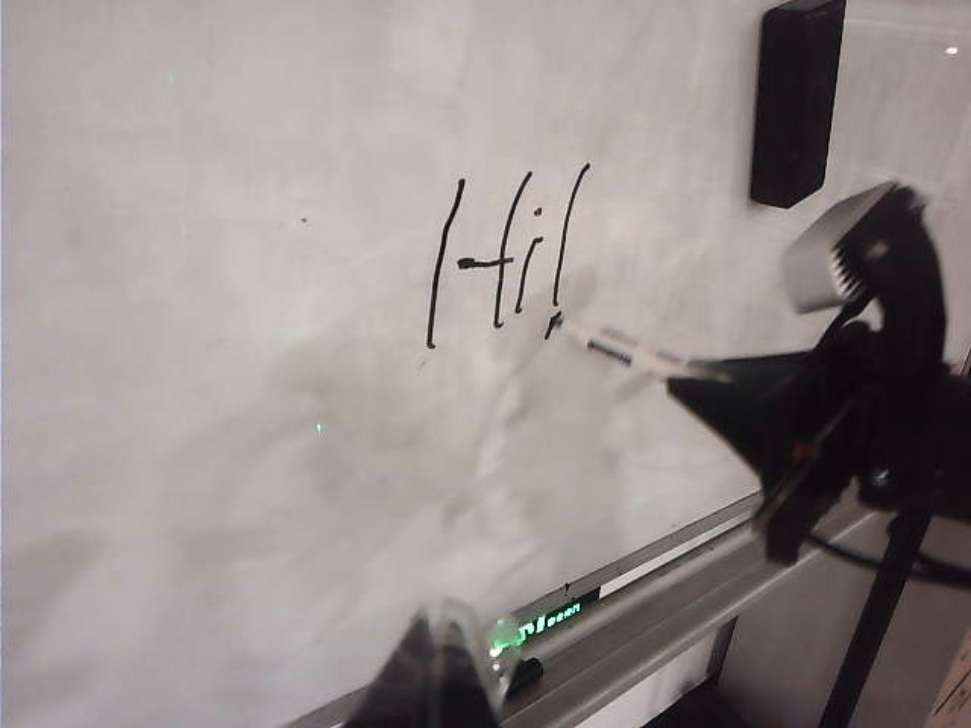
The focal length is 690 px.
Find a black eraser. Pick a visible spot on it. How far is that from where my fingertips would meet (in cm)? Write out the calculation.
Where the fingertips would meet: at (430, 641), depth ≈ 9.5 cm
Black eraser: at (797, 99), depth ≈ 41.9 cm
Ahead = object depth - fingertip depth = 41.9 - 9.5 = 32.4 cm
Right of the fingertips ≈ 19.0 cm
Down from the fingertips ≈ -19.9 cm
Total distance = √(ahead² + right² + down²) = √(32.4² + 19.0² + (-19.9)²) = 42.5 cm
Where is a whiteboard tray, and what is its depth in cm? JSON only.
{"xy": [683, 599], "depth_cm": 59.6}
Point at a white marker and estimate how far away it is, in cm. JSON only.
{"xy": [630, 354], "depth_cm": 37.1}
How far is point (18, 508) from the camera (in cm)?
25.6
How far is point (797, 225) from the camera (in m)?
0.532
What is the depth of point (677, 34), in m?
0.372
